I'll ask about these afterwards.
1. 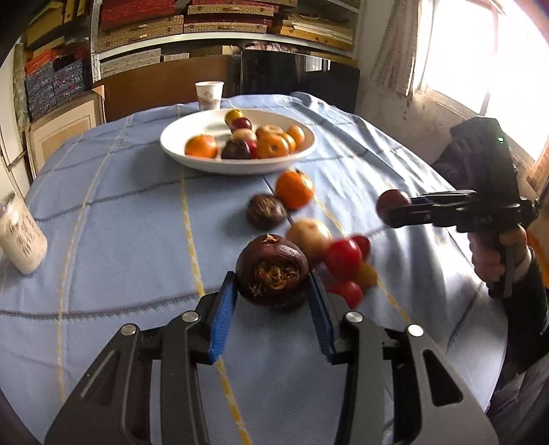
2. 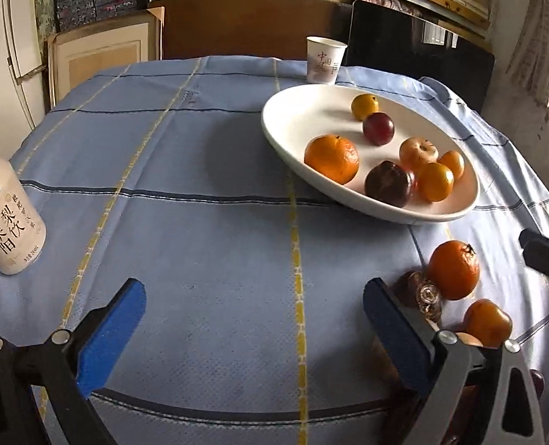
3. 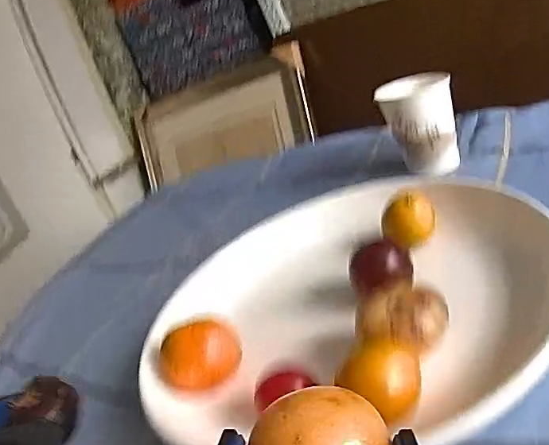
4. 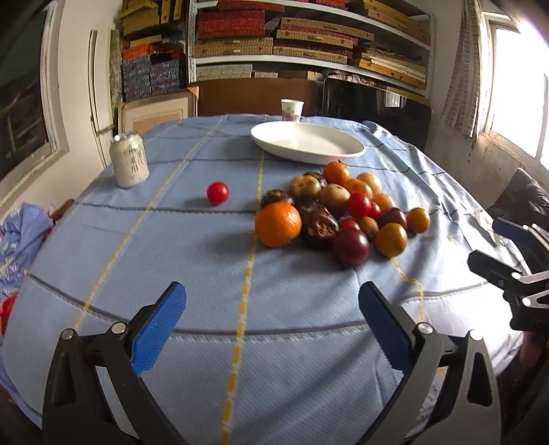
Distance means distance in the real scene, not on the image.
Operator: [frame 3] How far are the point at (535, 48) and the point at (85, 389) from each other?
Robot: approx 1.175m
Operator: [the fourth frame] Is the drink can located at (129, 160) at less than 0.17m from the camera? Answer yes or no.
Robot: no
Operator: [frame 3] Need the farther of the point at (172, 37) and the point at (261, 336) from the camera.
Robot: The point at (172, 37) is the more distant one.
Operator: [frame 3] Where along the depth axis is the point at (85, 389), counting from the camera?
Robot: 0.352m from the camera.
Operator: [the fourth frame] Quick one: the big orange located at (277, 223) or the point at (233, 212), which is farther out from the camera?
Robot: I think the point at (233, 212).
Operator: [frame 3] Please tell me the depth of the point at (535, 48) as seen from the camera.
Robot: 1.027m from the camera.
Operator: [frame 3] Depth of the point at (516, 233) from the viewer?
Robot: Close to 0.270m.
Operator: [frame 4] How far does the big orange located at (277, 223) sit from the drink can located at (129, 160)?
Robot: About 0.275m.
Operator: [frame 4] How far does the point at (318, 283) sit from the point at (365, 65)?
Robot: ~1.612m
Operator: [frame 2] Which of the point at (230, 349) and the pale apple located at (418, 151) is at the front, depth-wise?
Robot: The point at (230, 349), it seems.
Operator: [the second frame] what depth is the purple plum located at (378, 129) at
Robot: 0.276m from the camera.
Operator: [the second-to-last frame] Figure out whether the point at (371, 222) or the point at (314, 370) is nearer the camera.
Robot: I'd say the point at (314, 370).
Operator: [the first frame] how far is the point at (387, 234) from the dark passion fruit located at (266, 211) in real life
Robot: approx 0.150m
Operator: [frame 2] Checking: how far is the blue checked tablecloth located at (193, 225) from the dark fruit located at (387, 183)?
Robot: I'd say 0.156m.
